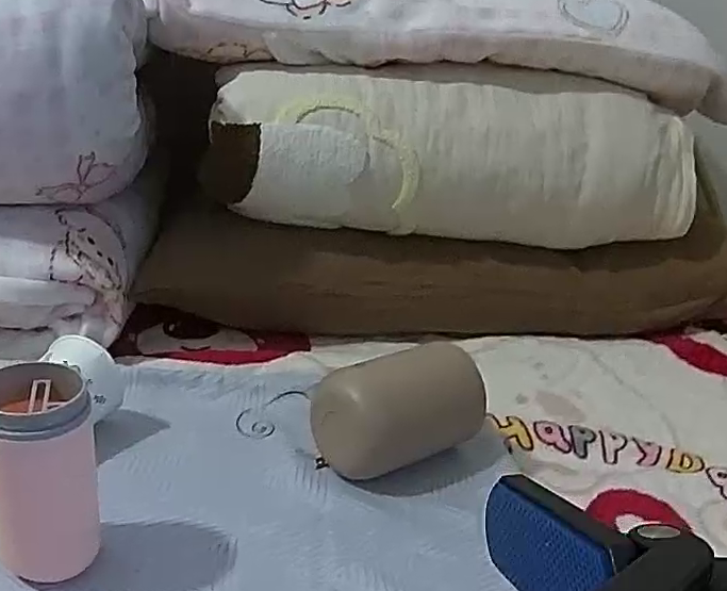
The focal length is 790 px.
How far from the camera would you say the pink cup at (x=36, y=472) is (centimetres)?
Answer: Depth: 36.5 centimetres.
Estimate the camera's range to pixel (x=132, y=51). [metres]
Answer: Roughly 0.620 metres from the viewpoint.
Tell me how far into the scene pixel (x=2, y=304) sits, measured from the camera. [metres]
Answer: About 0.604 metres from the camera.
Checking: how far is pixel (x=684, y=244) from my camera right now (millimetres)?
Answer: It's 806 millimetres away.
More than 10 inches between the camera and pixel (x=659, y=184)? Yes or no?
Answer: yes
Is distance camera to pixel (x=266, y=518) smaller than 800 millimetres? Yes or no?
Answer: yes
